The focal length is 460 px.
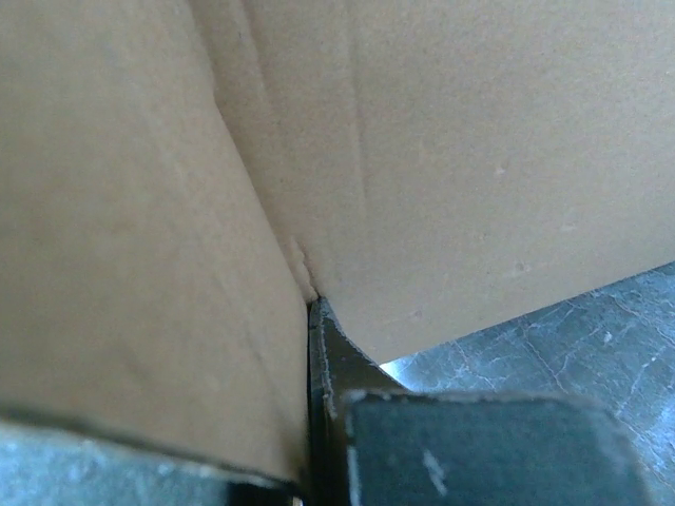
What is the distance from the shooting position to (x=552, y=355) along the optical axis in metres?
0.246

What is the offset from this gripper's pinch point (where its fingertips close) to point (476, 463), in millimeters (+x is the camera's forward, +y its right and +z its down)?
(-118, 19, -3)

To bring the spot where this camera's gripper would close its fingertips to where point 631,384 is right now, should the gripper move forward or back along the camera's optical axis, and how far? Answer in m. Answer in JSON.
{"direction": "forward", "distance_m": 0.079}

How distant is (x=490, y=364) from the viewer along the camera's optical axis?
25.5cm

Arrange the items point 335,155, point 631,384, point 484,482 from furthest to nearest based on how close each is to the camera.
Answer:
1. point 631,384
2. point 335,155
3. point 484,482

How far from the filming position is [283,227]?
116mm

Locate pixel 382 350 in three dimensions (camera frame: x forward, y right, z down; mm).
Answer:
(195, 19, 41)

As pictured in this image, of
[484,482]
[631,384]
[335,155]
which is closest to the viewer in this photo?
[484,482]

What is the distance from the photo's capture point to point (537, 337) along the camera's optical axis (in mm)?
252

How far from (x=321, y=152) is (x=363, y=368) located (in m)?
0.048

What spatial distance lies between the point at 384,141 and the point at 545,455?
0.086 meters

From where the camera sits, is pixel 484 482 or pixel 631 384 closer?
pixel 484 482

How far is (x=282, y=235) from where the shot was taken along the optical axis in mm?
118

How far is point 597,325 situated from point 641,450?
0.060m

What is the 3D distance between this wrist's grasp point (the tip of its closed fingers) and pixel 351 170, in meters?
0.056

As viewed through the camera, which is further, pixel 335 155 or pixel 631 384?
pixel 631 384

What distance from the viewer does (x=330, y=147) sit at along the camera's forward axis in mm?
103

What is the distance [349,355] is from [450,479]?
6.5 cm

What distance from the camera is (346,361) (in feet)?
0.301

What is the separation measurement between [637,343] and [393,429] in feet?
0.823

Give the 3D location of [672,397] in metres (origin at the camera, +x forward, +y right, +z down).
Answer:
(0.220, 0.156, 0.068)

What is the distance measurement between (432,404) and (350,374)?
5.2 cm

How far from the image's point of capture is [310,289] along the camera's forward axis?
0.452 ft

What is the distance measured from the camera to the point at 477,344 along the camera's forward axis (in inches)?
10.33

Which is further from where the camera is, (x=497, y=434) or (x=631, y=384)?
(x=631, y=384)

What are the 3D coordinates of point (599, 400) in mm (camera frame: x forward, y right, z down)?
(230, 129, 72)
